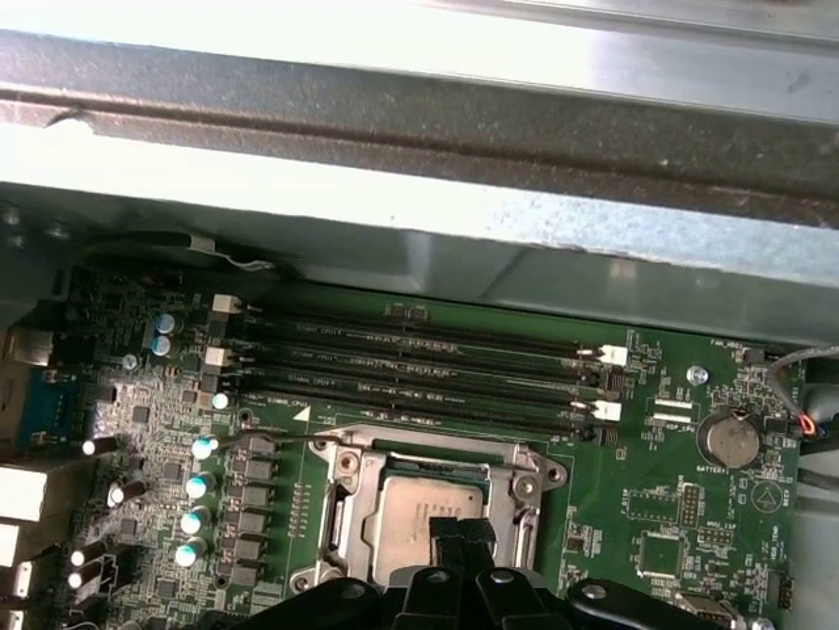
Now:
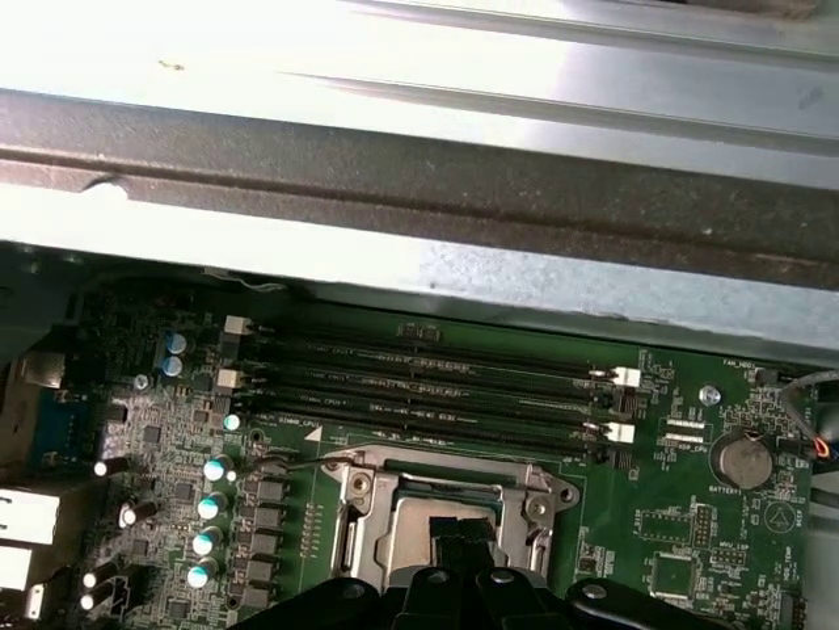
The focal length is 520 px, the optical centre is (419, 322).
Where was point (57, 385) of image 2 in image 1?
[44, 363]
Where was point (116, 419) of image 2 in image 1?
[104, 399]
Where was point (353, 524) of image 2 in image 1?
[340, 503]
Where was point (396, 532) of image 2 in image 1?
[383, 510]
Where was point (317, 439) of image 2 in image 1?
[306, 418]
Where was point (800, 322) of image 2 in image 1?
[757, 254]
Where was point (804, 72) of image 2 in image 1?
[792, 56]
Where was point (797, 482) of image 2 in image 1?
[785, 462]
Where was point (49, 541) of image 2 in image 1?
[36, 518]
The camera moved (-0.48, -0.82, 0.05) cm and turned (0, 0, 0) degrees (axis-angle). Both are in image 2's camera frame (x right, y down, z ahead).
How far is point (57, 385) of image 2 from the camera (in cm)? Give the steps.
Match in image 1: (44, 363)
Lens distortion: small
Corrected for the turn = (44, 363) rotated by (0, 0, 0) degrees = (44, 363)
Disparity in y = 363 − 385 = -22 px
Pixels from centre = 363 − 322 = 41 px
Depth = (focal length × move down − pixels from centre × move ahead) / disparity = (520 × (-0.82) − 41 × 0.05) / (-22) = (-426.4 − 2.05) / (-22) = -428.45 / (-22) = 19.5 cm
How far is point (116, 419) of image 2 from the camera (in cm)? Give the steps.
Match in image 1: (104, 399)
Lens distortion: small
Corrected for the turn = (104, 399) rotated by (0, 0, 0) degrees = (104, 399)
Disparity in y = 399 − 419 = -20 px
Pixels from centre = 399 − 322 = 77 px
Depth = (focal length × move down − pixels from centre × move ahead) / disparity = (520 × (-0.82) − 77 × 0.05) / (-20) = (-426.4 − 3.85) / (-20) = -430.25 / (-20) = 21.5 cm
